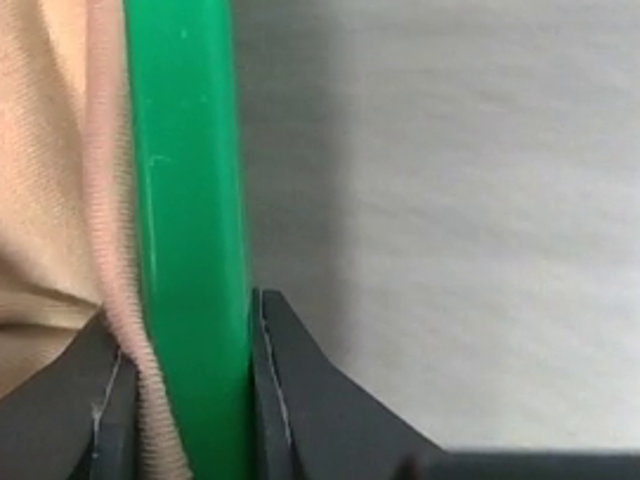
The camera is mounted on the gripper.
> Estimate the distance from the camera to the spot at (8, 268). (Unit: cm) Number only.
11.9
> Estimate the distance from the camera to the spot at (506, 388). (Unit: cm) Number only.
16.6
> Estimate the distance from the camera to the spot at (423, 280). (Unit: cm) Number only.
16.4
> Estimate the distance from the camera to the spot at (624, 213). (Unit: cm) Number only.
15.8
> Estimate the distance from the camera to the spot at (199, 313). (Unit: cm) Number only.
10.2
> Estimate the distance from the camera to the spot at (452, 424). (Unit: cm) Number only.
16.8
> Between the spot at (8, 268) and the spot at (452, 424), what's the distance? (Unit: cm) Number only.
8.6
